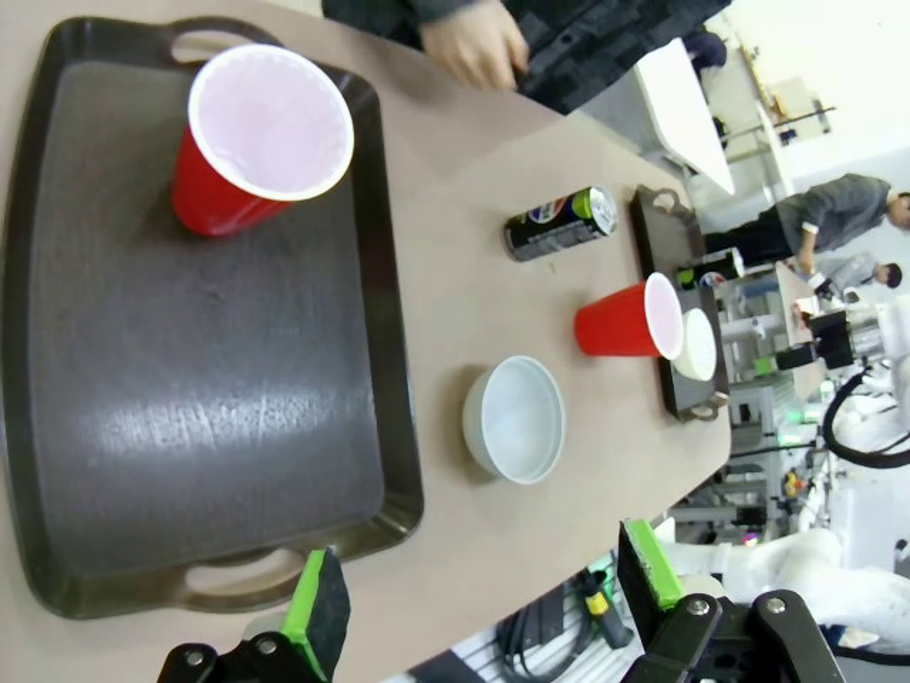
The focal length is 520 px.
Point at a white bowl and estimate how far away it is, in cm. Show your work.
Pixel: (514, 419)
Opposite edges: (513, 357), (513, 480)
Apparent size = 480 - 357 = 123 px
Physical size: about 11.0 cm
Depth = focal length * physical size / apparent size = 520 * 11.0 / 123 = 46.5 cm
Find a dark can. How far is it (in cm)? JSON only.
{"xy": [583, 216], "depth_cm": 46.0}
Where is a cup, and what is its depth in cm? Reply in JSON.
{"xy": [266, 145], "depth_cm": 29.9}
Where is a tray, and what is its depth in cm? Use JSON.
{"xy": [206, 394], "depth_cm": 30.4}
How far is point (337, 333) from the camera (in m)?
0.380
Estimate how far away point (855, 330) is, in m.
0.612
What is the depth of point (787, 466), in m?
2.032
